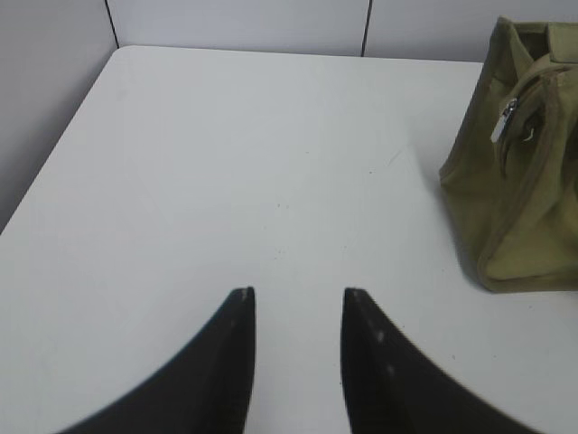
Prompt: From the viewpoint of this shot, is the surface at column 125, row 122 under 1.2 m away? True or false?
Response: True.

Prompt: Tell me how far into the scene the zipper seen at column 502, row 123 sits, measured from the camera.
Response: 34.6 cm.

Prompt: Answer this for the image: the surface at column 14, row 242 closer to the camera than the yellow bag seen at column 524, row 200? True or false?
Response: False.

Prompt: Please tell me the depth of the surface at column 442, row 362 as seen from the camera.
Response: 34.9 cm.

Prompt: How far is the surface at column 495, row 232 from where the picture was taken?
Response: 35.9 cm.

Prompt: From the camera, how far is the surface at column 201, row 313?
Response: 36.7 cm.

